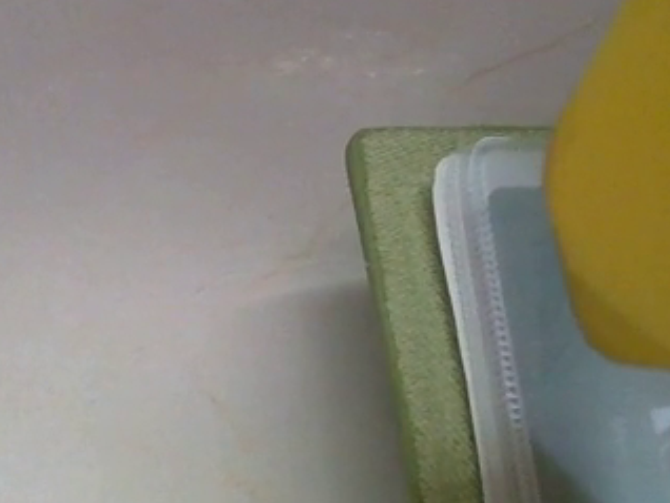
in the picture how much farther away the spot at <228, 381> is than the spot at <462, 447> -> In this image, the spot at <228, 381> is behind the spot at <462, 447> by roughly 0.027 m.
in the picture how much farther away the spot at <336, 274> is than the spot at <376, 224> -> In this image, the spot at <336, 274> is behind the spot at <376, 224> by roughly 0.028 m.
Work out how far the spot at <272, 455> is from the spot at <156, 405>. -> The Euclidean distance from the spot at <272, 455> to the spot at <156, 405> measures 0.018 m.
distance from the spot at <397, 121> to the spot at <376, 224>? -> The vector from the spot at <397, 121> to the spot at <376, 224> has a length of 0.040 m.
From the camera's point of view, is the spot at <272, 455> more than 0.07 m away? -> yes
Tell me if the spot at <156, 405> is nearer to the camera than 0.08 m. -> no
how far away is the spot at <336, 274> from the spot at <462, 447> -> Between the spot at <462, 447> and the spot at <336, 274>, the distance is 0.041 m.
